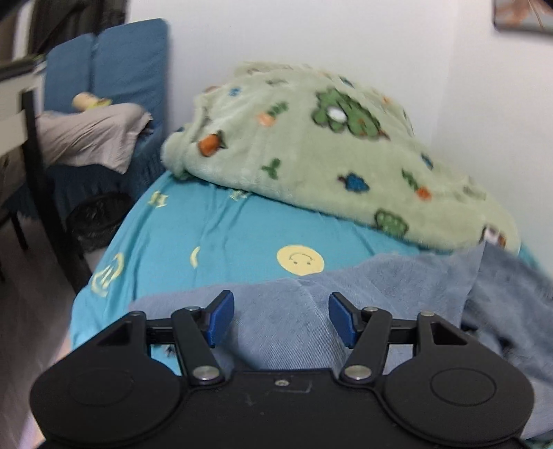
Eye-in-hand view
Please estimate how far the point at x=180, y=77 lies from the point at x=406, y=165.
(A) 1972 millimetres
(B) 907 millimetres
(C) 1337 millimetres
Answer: (B) 907 millimetres
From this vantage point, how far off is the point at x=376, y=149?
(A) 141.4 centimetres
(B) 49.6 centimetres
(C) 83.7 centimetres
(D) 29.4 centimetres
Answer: (B) 49.6 centimetres
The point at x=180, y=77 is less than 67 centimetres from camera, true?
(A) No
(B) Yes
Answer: (A) No
